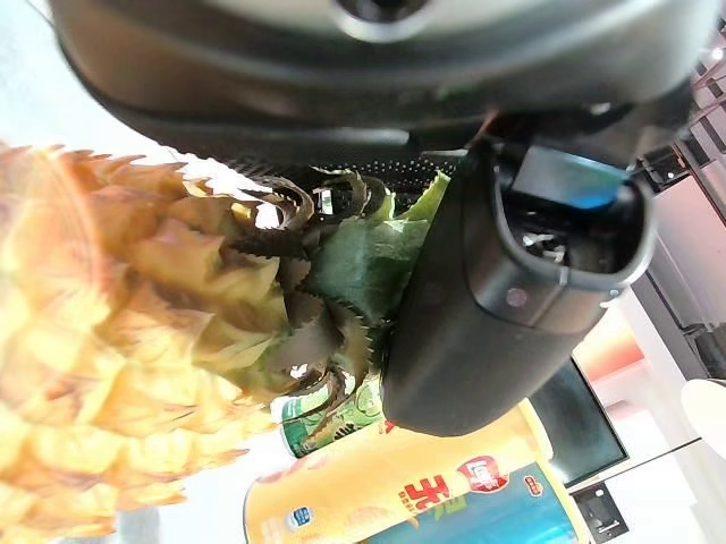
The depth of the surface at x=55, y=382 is 66 millimeters.
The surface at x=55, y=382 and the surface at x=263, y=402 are 39 millimeters apart.
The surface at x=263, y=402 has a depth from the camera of 81 millimeters.
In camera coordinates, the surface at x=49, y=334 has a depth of 66 millimeters.
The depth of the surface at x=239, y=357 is 75 millimeters.
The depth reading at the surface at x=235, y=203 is 86 millimeters.
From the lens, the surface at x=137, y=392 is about 71 millimeters away.
